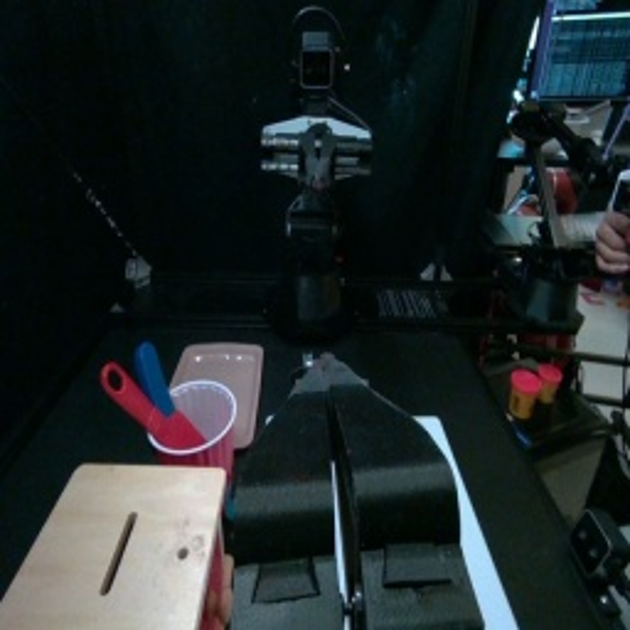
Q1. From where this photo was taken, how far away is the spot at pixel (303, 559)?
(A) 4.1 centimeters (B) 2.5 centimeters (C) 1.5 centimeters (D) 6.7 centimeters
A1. (D)

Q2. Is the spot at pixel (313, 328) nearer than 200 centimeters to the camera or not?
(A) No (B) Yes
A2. (B)

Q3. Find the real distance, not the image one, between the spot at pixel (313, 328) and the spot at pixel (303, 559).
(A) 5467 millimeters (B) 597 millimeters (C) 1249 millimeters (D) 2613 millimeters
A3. (B)

